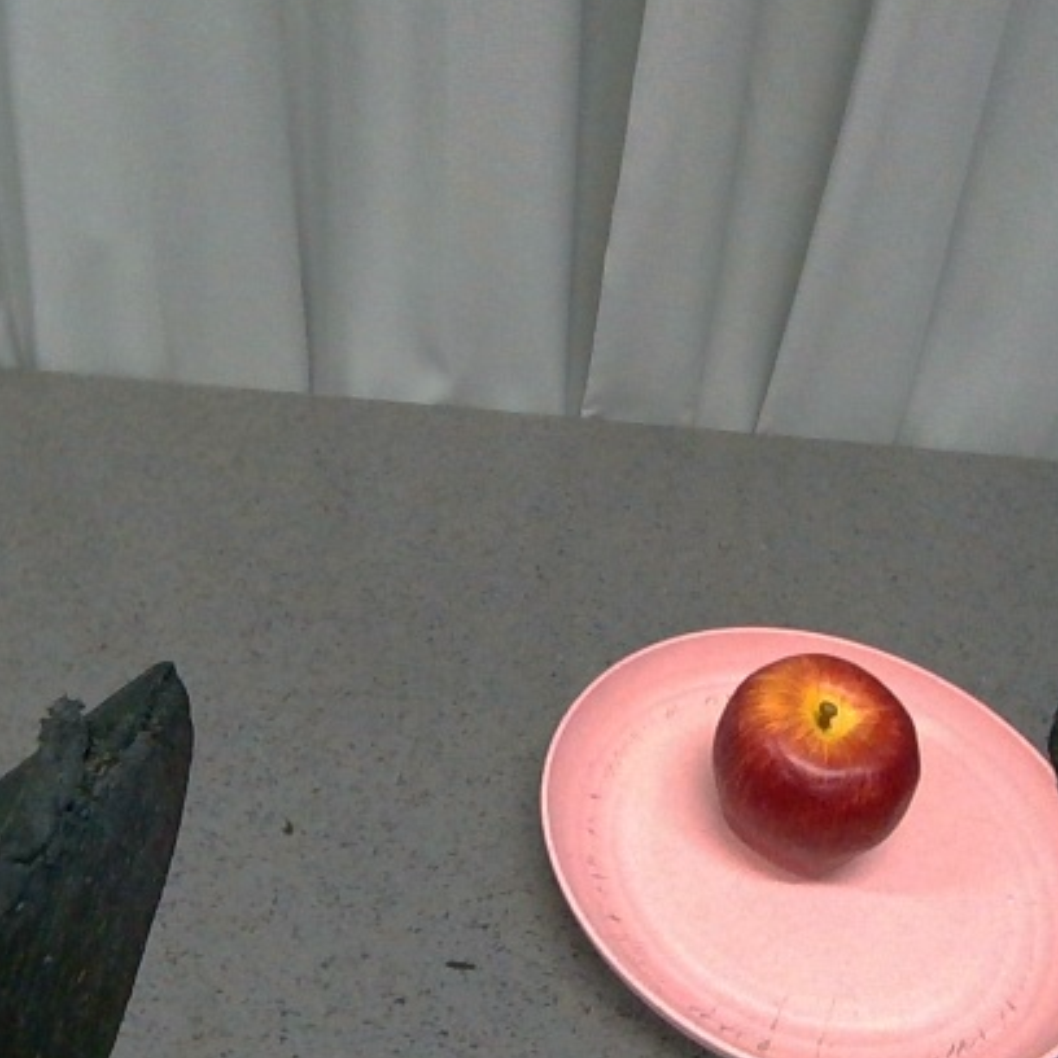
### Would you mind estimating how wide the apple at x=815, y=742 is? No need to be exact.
Approximately 0.08 metres.

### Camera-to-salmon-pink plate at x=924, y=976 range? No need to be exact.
Approximately 0.39 metres.

